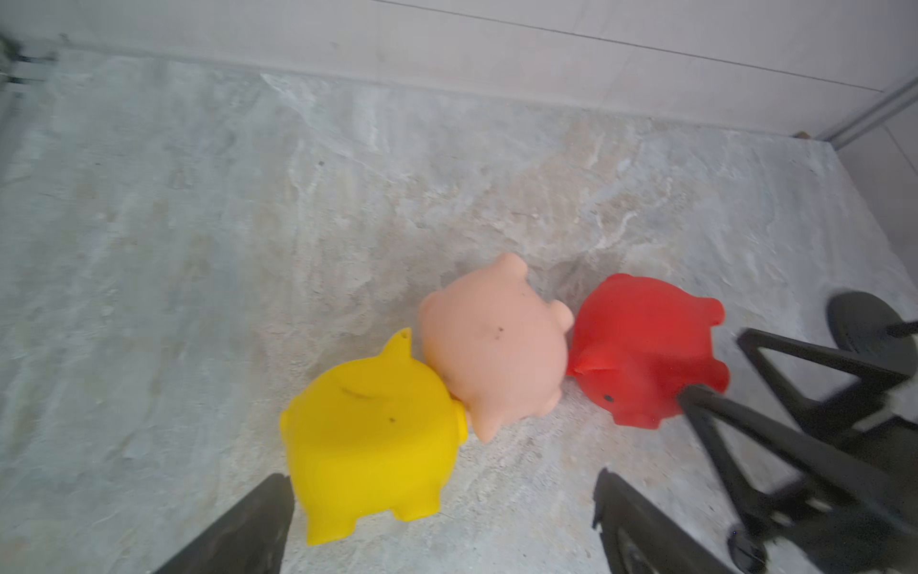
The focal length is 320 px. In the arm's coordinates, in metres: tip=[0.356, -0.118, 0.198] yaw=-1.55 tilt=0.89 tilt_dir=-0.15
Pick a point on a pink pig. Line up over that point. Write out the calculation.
Pink pig: pixel (492, 333)
Spot straight below the gripper: (414, 466)
Error right in the image ≈ 0.050 m
Error up in the image ≈ 0.074 m
Image right, in the arm's axes = (cos(yaw), sin(yaw)) = (cos(-1.55), sin(-1.55)) = (0.021, -1.000)
Image up, in the arm's axes = (-sin(yaw), cos(yaw)) = (1.000, 0.021)
Move = error right × image right + error up × image up = 0.050 × (0.021, -1.000) + 0.074 × (1.000, 0.021) = (0.075, -0.048) m
Target = tip + move = (0.356, -0.118) + (0.075, -0.048) = (0.431, -0.166) m
Length of the move = √(0.075² + (-0.048)²) = 0.089 m
Lined up to begin with (within 0.02 m)? 0.089 ≥ 0.02, so no
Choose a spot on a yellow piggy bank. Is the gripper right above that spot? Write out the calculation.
Yellow piggy bank: pixel (374, 431)
Spot straight below the gripper: (414, 466)
Error right in the image ≈ -0.023 m
Error up in the image ≈ 0.016 m
Image right, in the arm's axes = (cos(yaw), sin(yaw)) = (cos(-1.55), sin(-1.55)) = (0.021, -1.000)
Image up, in the arm's axes = (-sin(yaw), cos(yaw)) = (1.000, 0.021)
Move = error right × image right + error up × image up = -0.023 × (0.021, -1.000) + 0.016 × (1.000, 0.021) = (0.016, 0.023) m
Target = tip + move = (0.356, -0.118) + (0.016, 0.023) = (0.372, -0.095) m
Length of the move = √(0.016² + 0.023²) = 0.028 m
Lined up (within 0.02 m)? 0.028 ≥ 0.02, so no
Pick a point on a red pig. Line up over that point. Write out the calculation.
Red pig: pixel (642, 353)
Spot straight below the gripper: (414, 466)
Error right in the image ≈ 0.171 m
Error up in the image ≈ 0.068 m
Image right, in the arm's axes = (cos(yaw), sin(yaw)) = (cos(-1.55), sin(-1.55)) = (0.021, -1.000)
Image up, in the arm's axes = (-sin(yaw), cos(yaw)) = (1.000, 0.021)
Move = error right × image right + error up × image up = 0.171 × (0.021, -1.000) + 0.068 × (1.000, 0.021) = (0.072, -0.170) m
Target = tip + move = (0.356, -0.118) + (0.072, -0.170) = (0.428, -0.288) m
Length of the move = √(0.072² + (-0.170)²) = 0.185 m
Lined up to begin with (within 0.02 m)? 0.185 ≥ 0.02, so no
